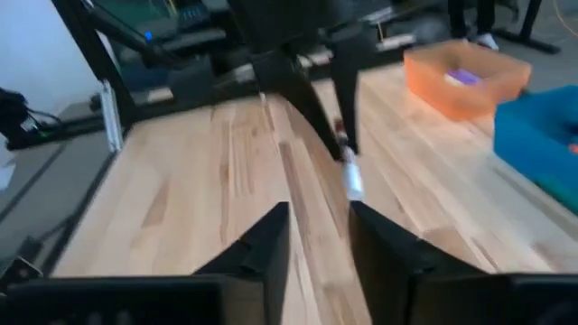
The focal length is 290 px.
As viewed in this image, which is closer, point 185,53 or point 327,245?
point 327,245

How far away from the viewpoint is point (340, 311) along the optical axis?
0.903ft

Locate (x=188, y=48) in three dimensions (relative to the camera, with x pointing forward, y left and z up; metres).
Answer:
(1.004, 0.364, 0.395)

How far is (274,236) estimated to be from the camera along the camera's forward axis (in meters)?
0.076

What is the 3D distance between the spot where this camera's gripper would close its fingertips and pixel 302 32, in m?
0.116

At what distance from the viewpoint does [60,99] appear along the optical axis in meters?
2.785

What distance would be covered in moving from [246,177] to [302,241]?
0.159 meters

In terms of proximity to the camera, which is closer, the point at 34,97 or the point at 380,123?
the point at 380,123

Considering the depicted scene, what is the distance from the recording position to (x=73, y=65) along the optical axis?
2.817 m

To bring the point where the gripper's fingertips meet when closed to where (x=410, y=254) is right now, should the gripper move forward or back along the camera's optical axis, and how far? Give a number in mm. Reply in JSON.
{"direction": "back", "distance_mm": 43}

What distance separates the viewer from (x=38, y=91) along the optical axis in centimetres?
262.5

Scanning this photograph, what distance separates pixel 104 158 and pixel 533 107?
734 millimetres

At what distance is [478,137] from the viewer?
17.47 inches

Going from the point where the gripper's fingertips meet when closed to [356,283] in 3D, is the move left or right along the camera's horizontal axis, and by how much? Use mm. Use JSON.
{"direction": "right", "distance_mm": 52}

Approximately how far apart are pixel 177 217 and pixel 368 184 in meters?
0.272

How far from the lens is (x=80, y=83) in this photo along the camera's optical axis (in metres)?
2.901

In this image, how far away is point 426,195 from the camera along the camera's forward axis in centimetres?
37.0

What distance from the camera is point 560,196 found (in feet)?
1.068

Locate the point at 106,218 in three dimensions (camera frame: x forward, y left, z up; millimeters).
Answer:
(434, 281, -82)

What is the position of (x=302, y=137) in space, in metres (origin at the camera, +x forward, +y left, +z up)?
(0.524, -0.016, 0.045)

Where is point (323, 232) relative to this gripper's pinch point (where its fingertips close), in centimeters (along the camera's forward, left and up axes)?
(24.2, -2.5, -6.5)

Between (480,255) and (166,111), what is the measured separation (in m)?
0.664

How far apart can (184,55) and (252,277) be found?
1.100 m

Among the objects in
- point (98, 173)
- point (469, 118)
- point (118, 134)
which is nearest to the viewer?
point (469, 118)

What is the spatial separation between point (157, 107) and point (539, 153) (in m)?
0.719

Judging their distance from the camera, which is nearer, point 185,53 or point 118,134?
point 118,134

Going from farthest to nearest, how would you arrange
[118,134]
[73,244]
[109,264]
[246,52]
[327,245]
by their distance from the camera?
[118,134] → [73,244] → [109,264] → [327,245] → [246,52]
